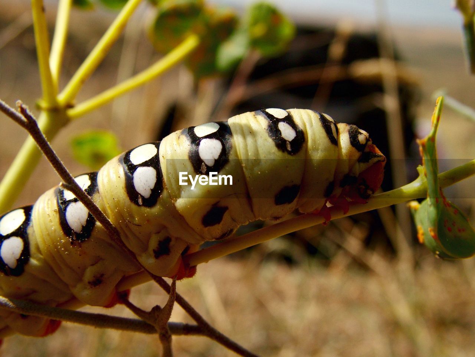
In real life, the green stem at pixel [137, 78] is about 3.0cm long.
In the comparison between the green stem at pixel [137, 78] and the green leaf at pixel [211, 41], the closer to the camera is the green stem.
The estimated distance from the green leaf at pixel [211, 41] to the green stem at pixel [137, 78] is 4.4cm.
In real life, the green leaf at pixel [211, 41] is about 1.9cm long.
